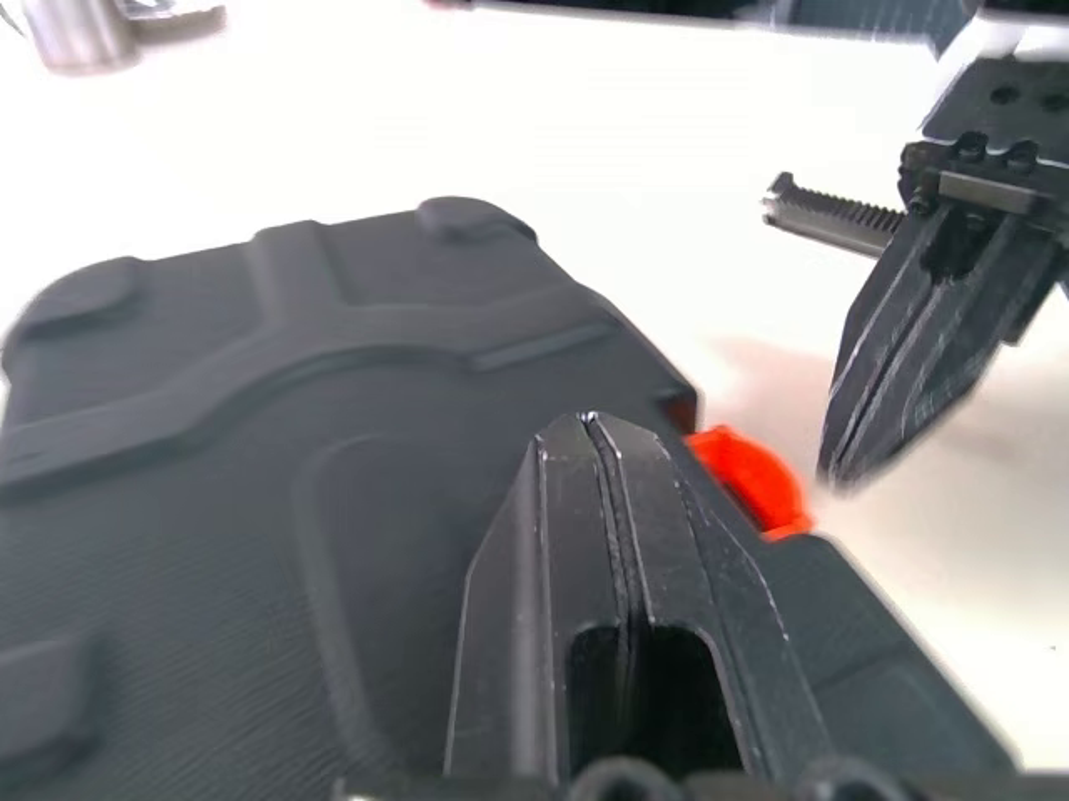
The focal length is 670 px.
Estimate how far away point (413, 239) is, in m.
0.18
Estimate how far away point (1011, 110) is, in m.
0.14
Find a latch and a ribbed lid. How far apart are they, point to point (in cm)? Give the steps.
Latch: at (744, 476), depth ≈ 12.7 cm
Ribbed lid: at (251, 501), depth ≈ 11.9 cm
Difference across the image ≈ 9.1 cm
Depth difference = 12.7 − 11.9 = 0.8 cm
Straight-line distance = √(difference across the image² + depth difference²) = √(9.1² + 0.8²) = 9.1 cm
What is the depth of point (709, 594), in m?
0.06
